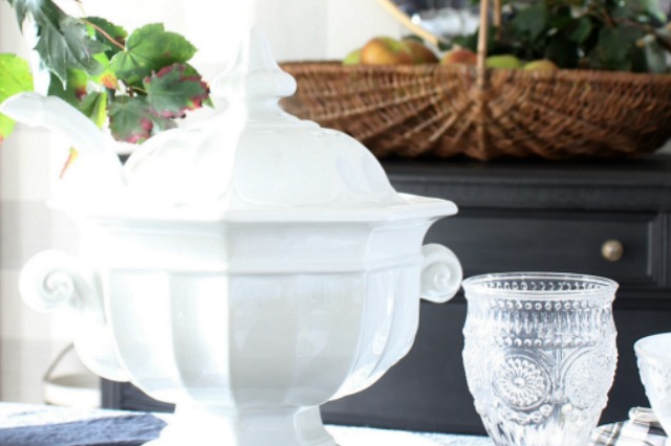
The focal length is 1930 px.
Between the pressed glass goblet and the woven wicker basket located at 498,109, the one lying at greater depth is the woven wicker basket.
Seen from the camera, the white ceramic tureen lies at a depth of 1155mm.
